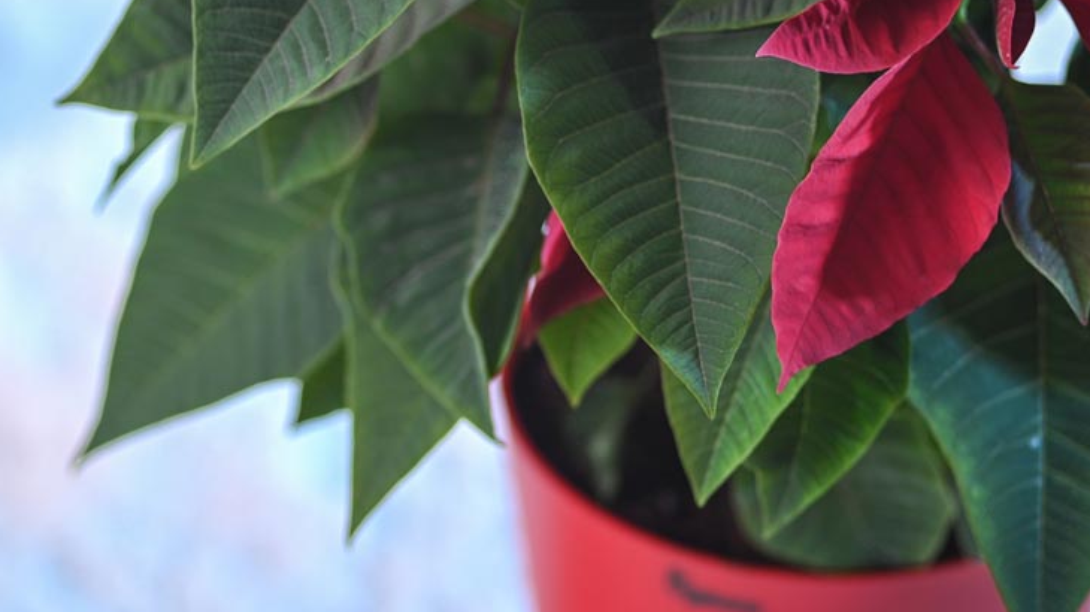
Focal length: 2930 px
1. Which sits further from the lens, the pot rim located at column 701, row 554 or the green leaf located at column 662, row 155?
The pot rim.
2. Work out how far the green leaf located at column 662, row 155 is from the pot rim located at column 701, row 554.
Around 17.0 centimetres.
